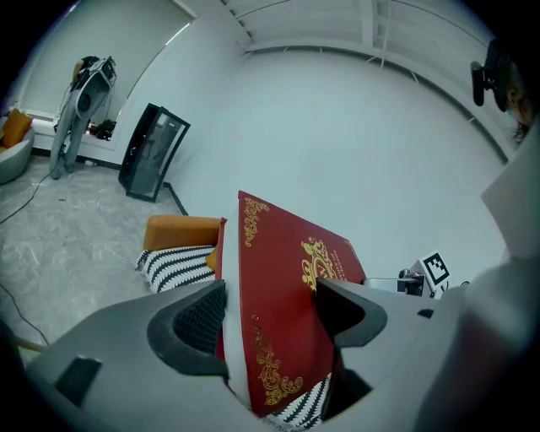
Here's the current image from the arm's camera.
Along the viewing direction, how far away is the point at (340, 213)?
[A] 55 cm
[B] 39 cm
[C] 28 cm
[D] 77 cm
D
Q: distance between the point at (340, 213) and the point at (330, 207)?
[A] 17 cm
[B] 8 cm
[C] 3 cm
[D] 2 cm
B
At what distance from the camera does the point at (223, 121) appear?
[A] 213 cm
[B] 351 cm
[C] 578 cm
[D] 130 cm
D
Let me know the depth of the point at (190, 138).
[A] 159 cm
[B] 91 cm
A
